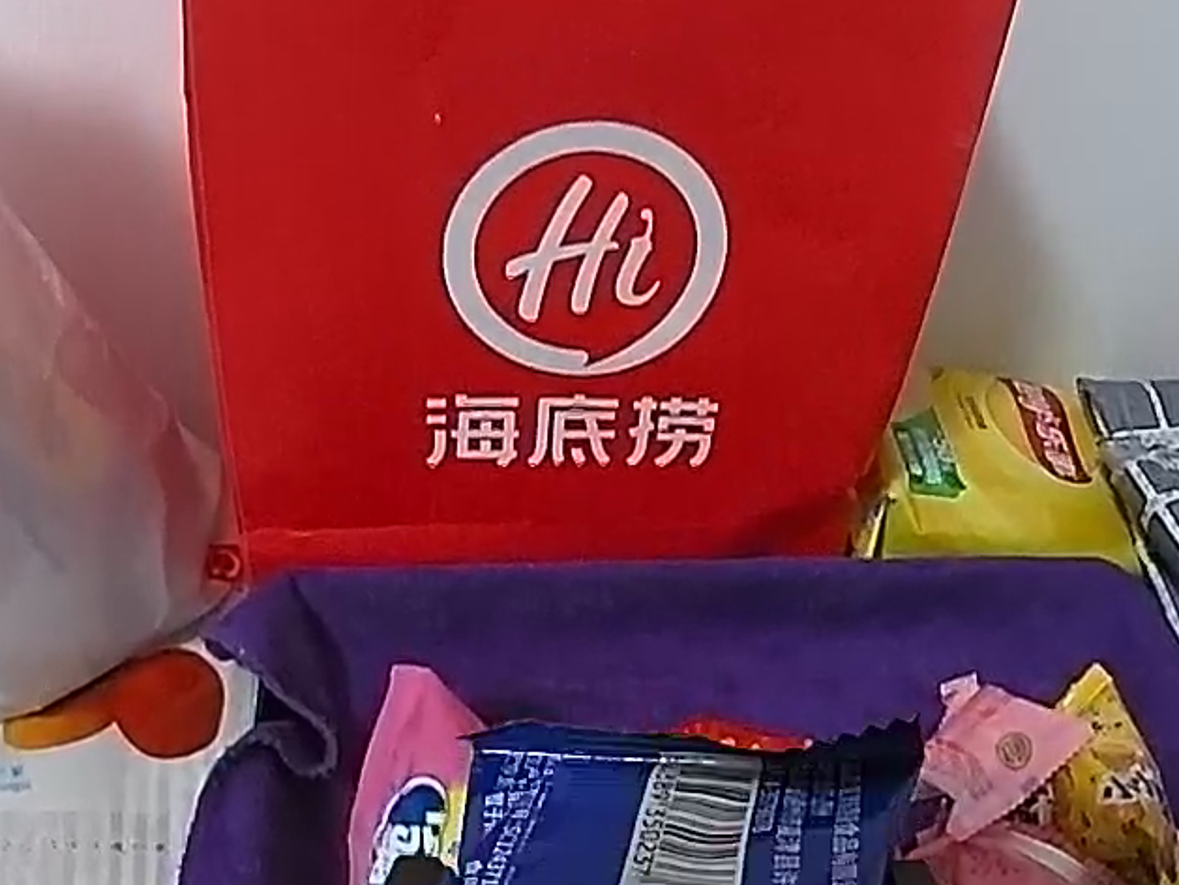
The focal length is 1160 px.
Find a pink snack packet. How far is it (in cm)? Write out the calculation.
Pixel: (998, 745)
Edges: (971, 833), (1022, 698)
Size in pixels = sqrt((1022 - 971)**2 + (833 - 698)**2) = 144 px
Physical size ~ 4.5 cm
Distance = focal length * physical size / size in pixels = 1160 * 4.5 / 144 = 36.2 cm
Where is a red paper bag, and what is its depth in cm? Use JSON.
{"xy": [582, 143], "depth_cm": 30.0}
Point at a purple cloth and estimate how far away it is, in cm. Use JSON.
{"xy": [821, 651], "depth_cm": 42.3}
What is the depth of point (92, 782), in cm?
34.6
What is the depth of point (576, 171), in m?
0.307
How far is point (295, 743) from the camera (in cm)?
33.7
